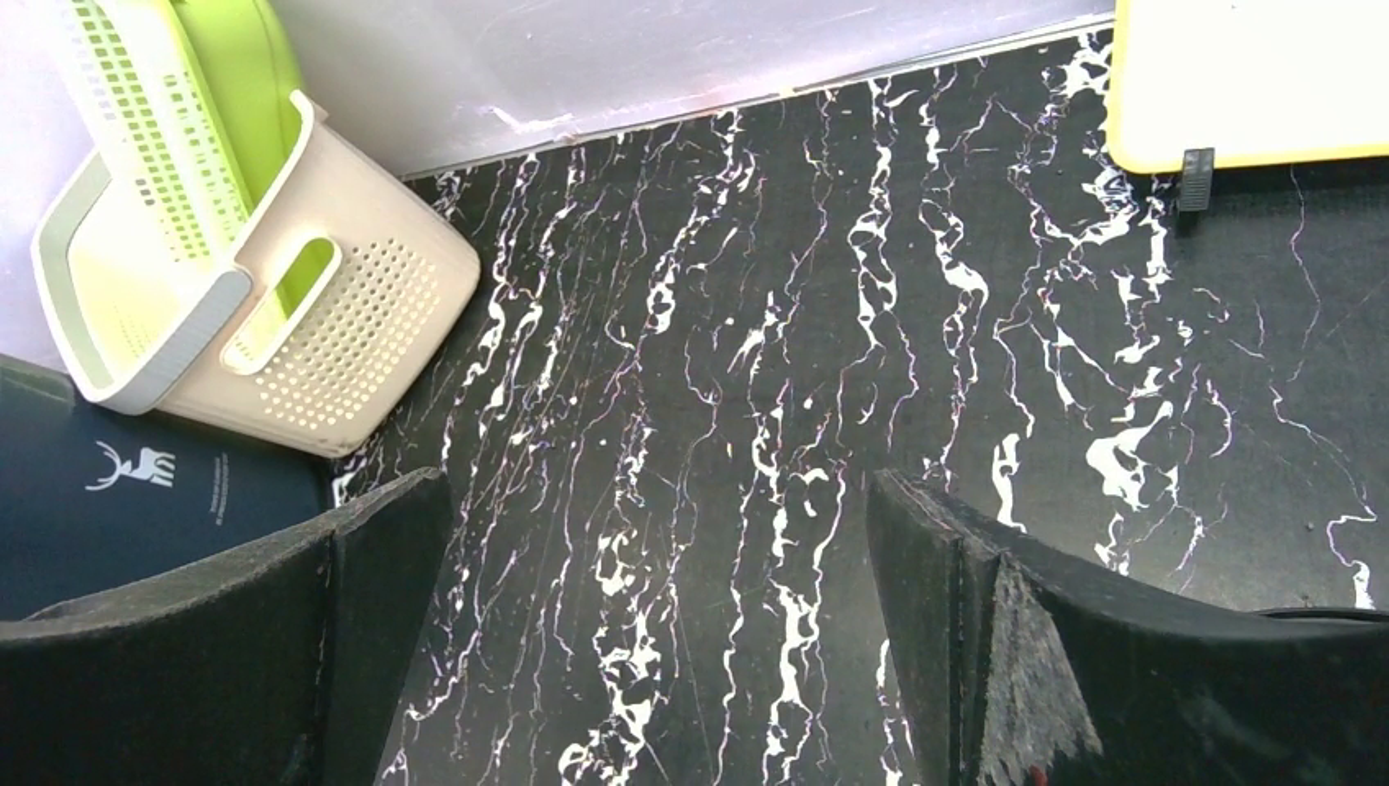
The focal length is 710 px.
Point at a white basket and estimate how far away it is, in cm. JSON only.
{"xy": [305, 393], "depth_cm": 56.6}
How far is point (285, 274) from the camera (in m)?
0.513
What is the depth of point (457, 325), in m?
0.643
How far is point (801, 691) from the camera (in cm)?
39.1
